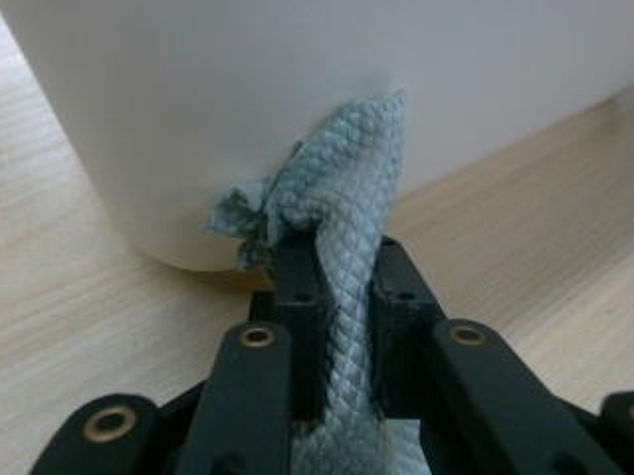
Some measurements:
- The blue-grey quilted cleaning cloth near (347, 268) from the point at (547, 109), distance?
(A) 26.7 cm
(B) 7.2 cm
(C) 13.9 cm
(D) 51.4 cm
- (C)
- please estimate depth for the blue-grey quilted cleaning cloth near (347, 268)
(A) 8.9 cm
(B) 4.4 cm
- (A)
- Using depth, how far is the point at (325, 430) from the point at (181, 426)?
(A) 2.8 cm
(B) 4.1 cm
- (A)
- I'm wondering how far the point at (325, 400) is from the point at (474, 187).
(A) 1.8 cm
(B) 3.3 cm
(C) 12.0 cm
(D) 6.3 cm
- (C)
